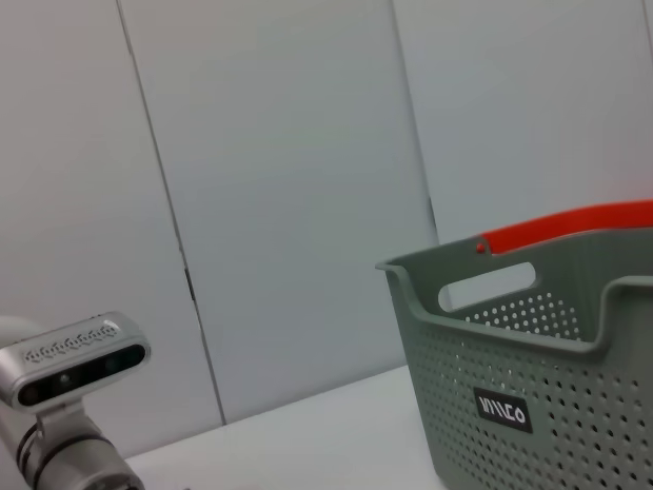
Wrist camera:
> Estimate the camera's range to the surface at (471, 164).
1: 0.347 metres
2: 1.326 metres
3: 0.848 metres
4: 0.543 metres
3
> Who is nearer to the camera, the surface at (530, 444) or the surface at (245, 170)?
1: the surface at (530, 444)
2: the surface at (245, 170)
1
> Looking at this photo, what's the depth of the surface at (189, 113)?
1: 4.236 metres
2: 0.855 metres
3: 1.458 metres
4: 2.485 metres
2
